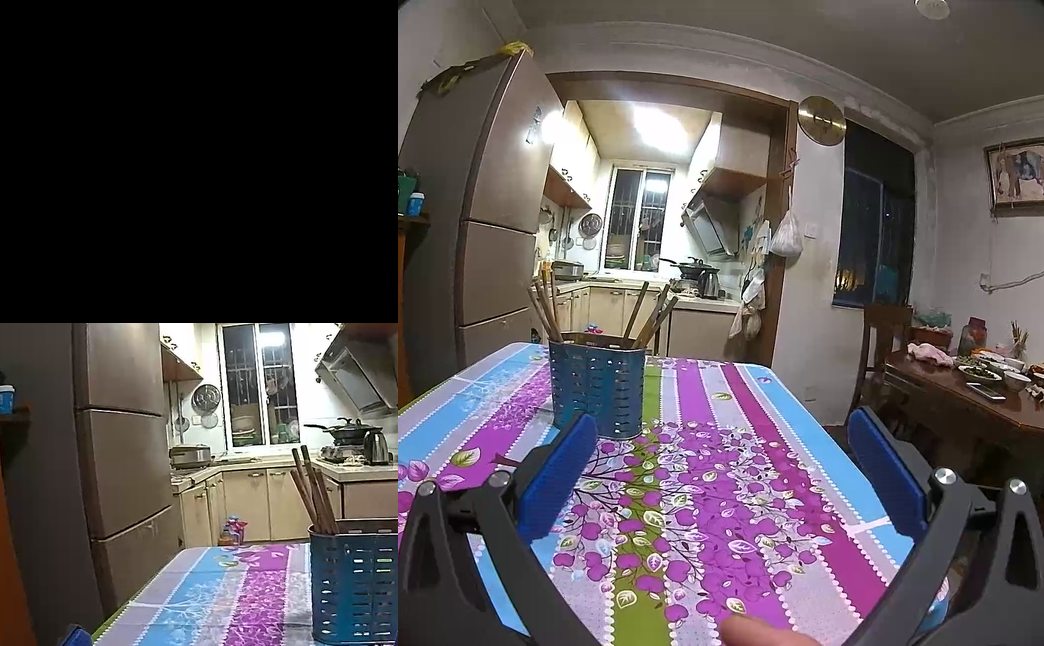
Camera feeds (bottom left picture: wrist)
> Estimate the camera's range to the blue perforated utensil holder at pixel (370, 582). Give it in centimetres. Digits only.
38.2
> Estimate the camera's range to the tall grey refrigerator at pixel (96, 406). Give it in centimetres. Digits only.
97.7
> Estimate the camera's range to the surface at (26, 635). Give it in centimetres. Digits only.
93.9
> Estimate the camera's range to the surface at (72, 577). Give it in centimetres. Digits only.
102.3
